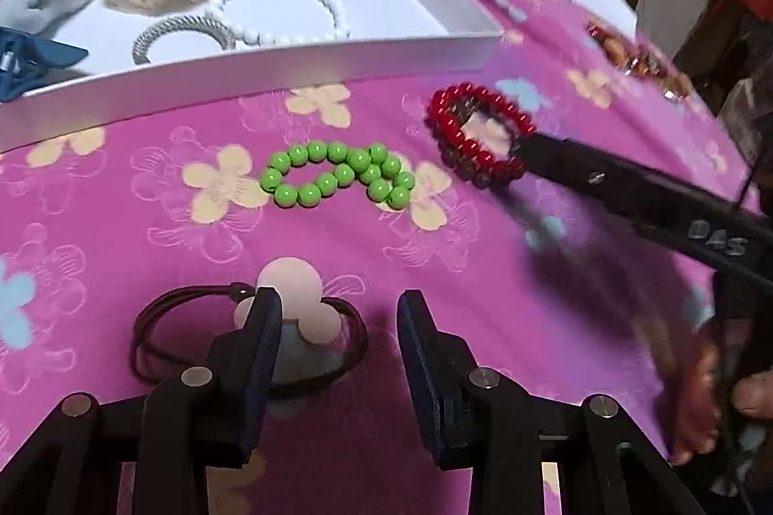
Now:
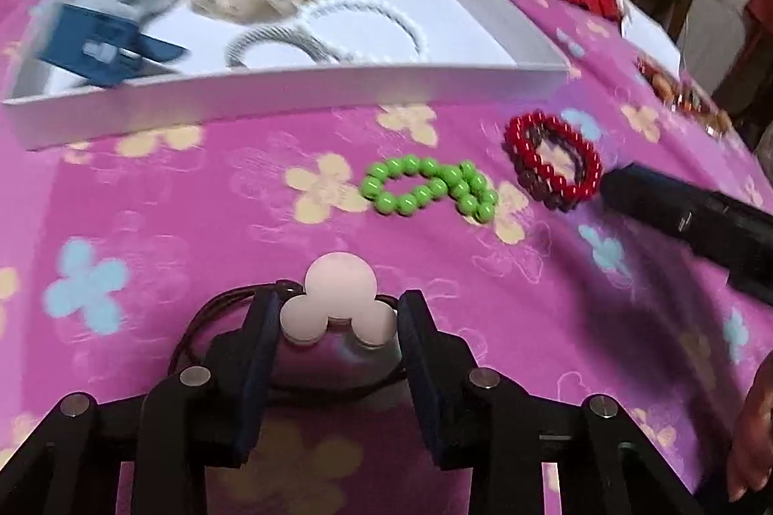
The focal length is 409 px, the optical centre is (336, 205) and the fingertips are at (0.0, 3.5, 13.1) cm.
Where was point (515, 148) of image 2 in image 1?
[438, 124]
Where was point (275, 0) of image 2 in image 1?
out of view
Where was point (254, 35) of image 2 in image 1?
[161, 26]
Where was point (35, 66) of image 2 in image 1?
out of view
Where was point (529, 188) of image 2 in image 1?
[454, 167]
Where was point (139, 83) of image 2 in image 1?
[36, 93]
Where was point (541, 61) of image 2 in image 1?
[474, 29]
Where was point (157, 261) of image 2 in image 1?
[61, 272]
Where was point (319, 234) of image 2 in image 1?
[216, 233]
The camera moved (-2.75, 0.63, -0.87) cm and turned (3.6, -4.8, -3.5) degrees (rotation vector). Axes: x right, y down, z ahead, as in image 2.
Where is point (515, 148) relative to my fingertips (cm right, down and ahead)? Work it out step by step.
Same point in image 1: (438, 124)
Lens distortion: too large to triangulate
Depth ≈ 20.7 cm
Right of the camera ≈ 9.8 cm
Down from the camera ≈ -3.1 cm
From the fingertips = (right, down, depth) - fingertips = (9.8, -3.1, 20.7) - (0.0, 3.5, 13.1) = (9.8, -6.6, 7.6) cm
Between the fingers? no
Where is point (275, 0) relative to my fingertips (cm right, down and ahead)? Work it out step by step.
Same point in image 1: out of view, so can't triangulate
Depth ≈ 23.2 cm
Right of the camera ≈ -3.8 cm
Down from the camera ≈ -12.9 cm
From the fingertips = (right, down, depth) - fingertips = (-3.8, -12.9, 23.2) - (0.0, 3.5, 13.1) = (-3.8, -16.4, 10.1) cm
Between the fingers? no
